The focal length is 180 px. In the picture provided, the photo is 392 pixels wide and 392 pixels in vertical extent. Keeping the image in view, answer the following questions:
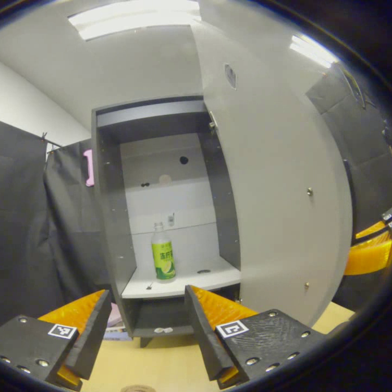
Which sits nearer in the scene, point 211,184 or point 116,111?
point 116,111

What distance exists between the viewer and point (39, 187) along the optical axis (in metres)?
0.876

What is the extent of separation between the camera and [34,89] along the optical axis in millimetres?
1086

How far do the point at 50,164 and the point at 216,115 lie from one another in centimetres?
130.7

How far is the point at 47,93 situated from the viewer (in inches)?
53.46

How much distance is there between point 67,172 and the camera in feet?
3.388

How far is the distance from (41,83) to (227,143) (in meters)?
2.515

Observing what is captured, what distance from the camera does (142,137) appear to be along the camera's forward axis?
0.719 metres

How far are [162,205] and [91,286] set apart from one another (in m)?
0.838

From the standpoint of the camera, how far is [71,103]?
1842 mm

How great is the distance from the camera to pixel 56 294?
71.4 cm

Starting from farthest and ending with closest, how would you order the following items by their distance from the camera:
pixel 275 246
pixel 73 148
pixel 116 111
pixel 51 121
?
pixel 51 121 > pixel 73 148 > pixel 116 111 > pixel 275 246

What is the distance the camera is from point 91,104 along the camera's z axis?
6.822 feet

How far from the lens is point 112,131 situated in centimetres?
53.5

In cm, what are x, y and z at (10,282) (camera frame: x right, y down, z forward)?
(-97.0, 58.4, 42.2)

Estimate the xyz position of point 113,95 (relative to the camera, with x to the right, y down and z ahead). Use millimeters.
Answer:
(-1116, -1792, 2047)

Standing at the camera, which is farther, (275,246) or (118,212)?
(118,212)

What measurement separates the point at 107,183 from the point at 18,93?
208.0 cm

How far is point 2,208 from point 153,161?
3.146 feet

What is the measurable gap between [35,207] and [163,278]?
1.041 metres

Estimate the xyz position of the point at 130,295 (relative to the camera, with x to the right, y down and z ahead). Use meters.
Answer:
(-0.174, 0.346, 0.422)

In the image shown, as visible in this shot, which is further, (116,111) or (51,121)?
(51,121)

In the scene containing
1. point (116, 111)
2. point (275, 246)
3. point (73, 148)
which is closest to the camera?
point (275, 246)
